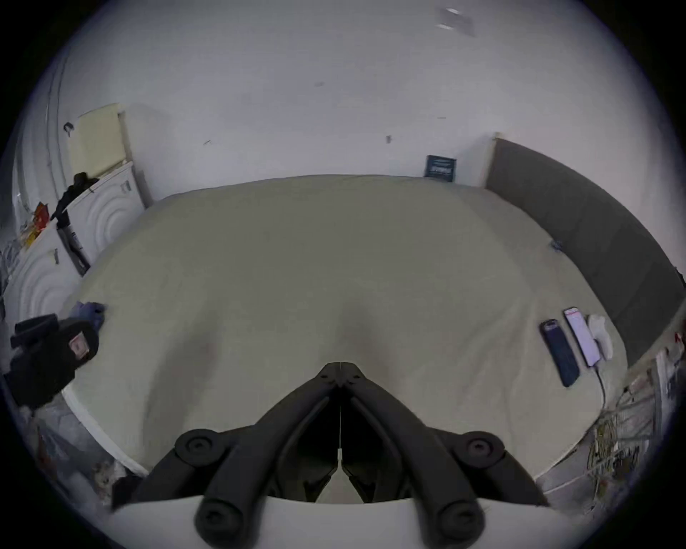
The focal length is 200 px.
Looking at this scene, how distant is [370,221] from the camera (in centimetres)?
54.2

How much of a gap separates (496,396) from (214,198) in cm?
113.2

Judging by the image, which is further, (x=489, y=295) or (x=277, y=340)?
(x=489, y=295)

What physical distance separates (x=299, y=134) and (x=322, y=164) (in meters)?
0.194

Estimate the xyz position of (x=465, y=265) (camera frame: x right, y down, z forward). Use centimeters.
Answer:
(27.3, -2.3, 40.3)

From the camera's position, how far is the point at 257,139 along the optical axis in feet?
2.717

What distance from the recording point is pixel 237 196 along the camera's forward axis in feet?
2.512

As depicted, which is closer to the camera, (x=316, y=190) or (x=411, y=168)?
(x=316, y=190)

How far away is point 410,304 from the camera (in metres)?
0.333

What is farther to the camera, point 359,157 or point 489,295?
point 359,157

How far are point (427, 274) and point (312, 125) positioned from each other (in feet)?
2.915

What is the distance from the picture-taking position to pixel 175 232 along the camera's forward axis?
557 millimetres

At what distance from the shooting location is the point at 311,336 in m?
0.293

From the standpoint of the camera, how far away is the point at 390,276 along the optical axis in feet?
1.261

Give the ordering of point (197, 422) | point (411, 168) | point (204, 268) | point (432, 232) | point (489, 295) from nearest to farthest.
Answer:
point (197, 422)
point (489, 295)
point (204, 268)
point (432, 232)
point (411, 168)

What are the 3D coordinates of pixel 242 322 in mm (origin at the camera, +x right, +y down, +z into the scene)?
(-168, 79, 308)

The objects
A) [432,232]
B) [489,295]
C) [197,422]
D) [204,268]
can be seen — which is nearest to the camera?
[197,422]

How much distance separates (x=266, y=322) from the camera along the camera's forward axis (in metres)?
0.310

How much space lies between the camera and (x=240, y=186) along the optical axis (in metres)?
0.886

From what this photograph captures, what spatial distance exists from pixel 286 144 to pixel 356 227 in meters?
0.704

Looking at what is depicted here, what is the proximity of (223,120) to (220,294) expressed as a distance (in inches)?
39.14

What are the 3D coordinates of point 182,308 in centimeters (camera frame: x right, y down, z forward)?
(-32.4, 6.8, 32.2)

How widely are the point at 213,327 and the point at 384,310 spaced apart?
0.295 meters
